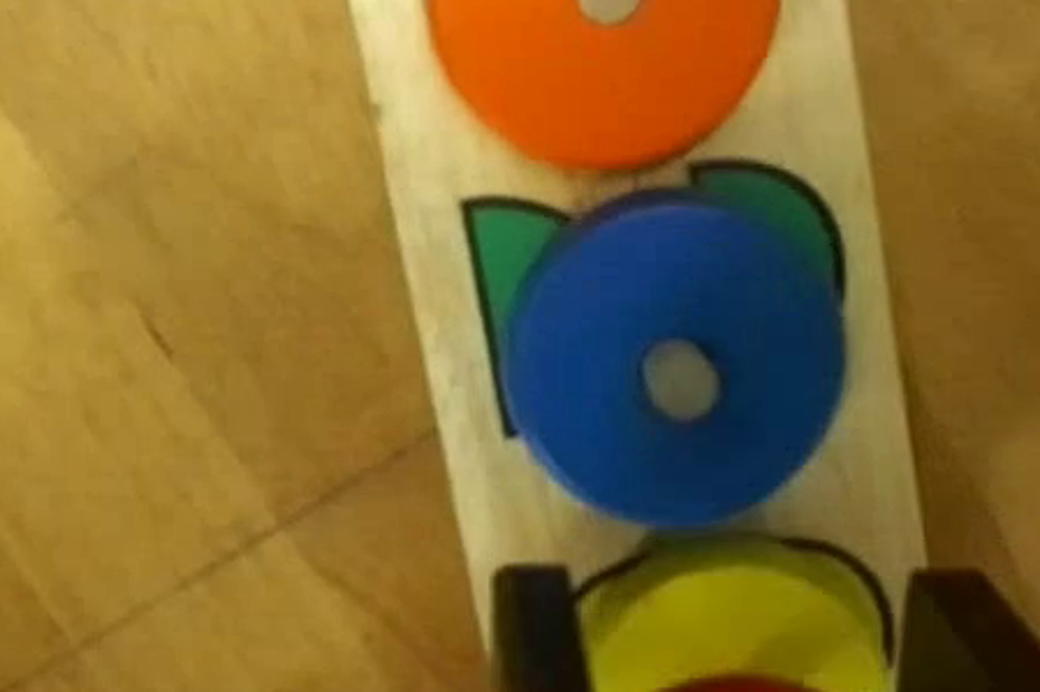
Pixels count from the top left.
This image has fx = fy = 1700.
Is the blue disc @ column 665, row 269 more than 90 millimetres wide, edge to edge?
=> nope
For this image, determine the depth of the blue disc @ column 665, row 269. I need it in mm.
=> 186 millimetres
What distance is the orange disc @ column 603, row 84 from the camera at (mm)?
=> 184 millimetres
